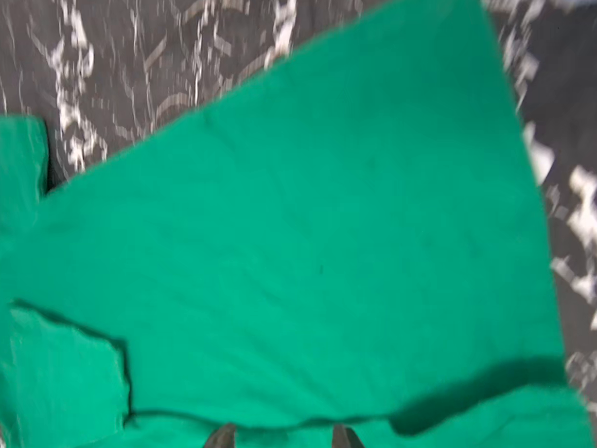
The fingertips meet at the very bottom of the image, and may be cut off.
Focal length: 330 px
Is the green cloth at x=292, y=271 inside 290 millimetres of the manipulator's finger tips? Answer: Yes
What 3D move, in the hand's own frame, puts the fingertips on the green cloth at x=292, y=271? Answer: Right: 5 millimetres, down: 31 millimetres, forward: 154 millimetres
